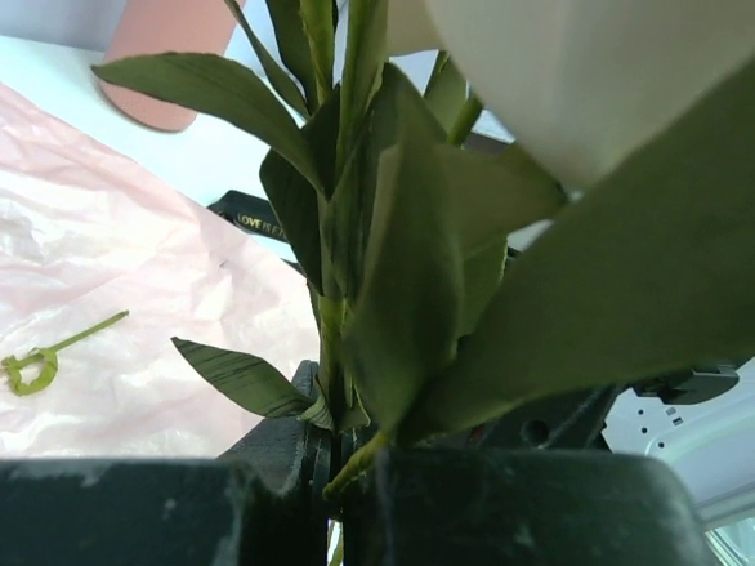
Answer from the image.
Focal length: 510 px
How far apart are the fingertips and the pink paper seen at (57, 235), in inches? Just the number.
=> 14.9
